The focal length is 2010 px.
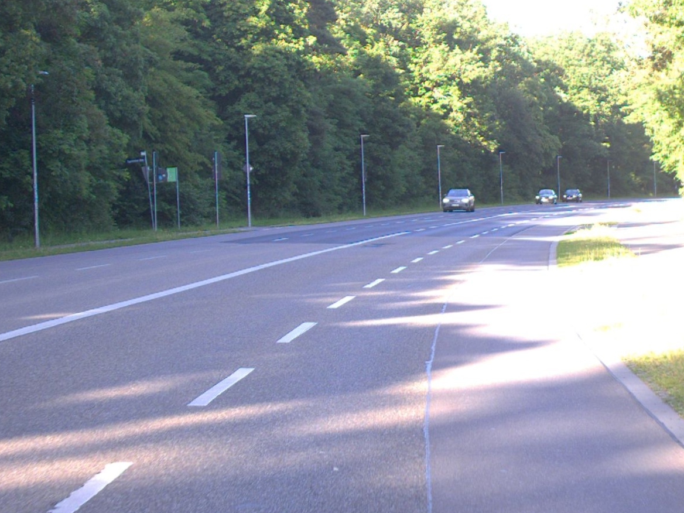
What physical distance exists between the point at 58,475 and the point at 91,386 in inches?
195

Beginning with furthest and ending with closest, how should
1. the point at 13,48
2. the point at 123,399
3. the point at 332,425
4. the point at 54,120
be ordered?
the point at 54,120
the point at 13,48
the point at 123,399
the point at 332,425

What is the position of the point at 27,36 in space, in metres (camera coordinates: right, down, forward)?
(-8.55, -5.95, 54.68)

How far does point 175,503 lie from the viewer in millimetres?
9811

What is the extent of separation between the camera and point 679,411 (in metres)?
14.2

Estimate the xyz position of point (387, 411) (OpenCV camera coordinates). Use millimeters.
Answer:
(314, 1060, 13843)

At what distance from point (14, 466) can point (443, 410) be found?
3.84 m

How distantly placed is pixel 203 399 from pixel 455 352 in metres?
4.79

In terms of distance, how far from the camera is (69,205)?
69.9 m

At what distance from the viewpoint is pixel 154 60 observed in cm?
8003

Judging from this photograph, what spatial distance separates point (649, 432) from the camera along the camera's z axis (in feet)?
42.6

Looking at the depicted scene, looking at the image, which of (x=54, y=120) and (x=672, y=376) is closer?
(x=672, y=376)

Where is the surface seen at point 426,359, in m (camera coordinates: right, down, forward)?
(0.76, 0.92, 18.04)

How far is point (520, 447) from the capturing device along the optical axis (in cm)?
1203

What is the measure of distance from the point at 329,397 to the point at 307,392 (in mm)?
433

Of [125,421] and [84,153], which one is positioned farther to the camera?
[84,153]

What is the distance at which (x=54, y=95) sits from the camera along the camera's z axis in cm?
6125

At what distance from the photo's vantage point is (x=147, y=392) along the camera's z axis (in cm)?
1507

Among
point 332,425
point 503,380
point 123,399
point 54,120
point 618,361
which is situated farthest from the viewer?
point 54,120

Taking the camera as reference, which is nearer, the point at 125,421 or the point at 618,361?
the point at 125,421

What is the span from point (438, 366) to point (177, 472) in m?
6.58

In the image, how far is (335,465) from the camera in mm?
11164

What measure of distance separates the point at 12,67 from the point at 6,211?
1155 cm
